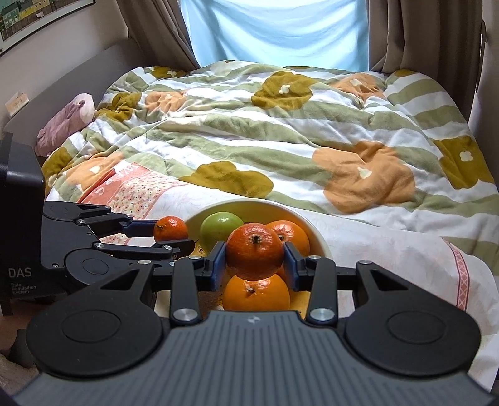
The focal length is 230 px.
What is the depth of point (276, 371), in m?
0.038
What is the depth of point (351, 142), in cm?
62.1
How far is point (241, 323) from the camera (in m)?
0.055
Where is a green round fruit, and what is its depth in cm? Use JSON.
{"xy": [217, 226], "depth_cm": 24.2}
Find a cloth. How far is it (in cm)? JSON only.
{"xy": [305, 33], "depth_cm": 109.0}
